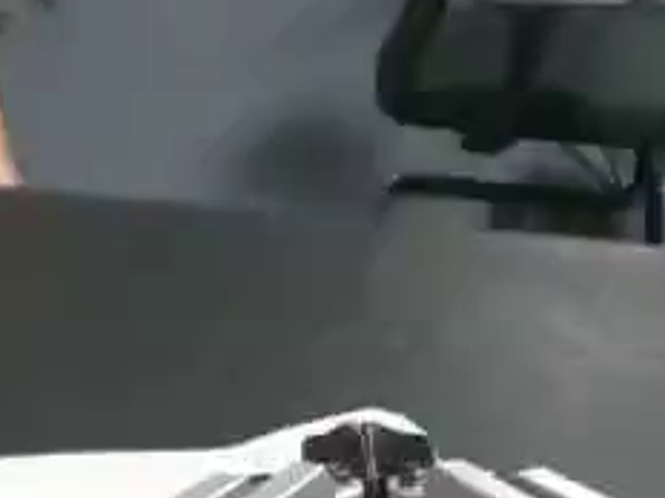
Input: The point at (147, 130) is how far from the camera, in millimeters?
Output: 2492
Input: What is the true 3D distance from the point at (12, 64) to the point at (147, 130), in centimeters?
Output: 69
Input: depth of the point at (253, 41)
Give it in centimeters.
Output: 300
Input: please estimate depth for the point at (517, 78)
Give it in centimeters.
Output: 141
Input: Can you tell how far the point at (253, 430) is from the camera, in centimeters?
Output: 38
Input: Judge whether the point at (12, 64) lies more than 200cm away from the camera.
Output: Yes
